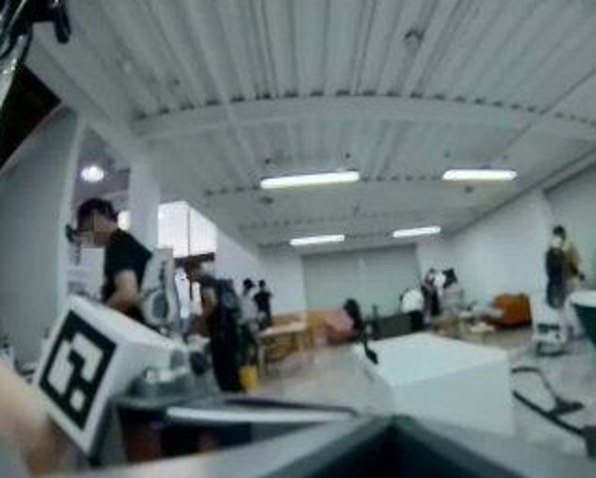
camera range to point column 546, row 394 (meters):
1.4
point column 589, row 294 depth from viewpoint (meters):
2.2
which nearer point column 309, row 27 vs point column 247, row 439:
point column 247, row 439
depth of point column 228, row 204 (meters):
5.0
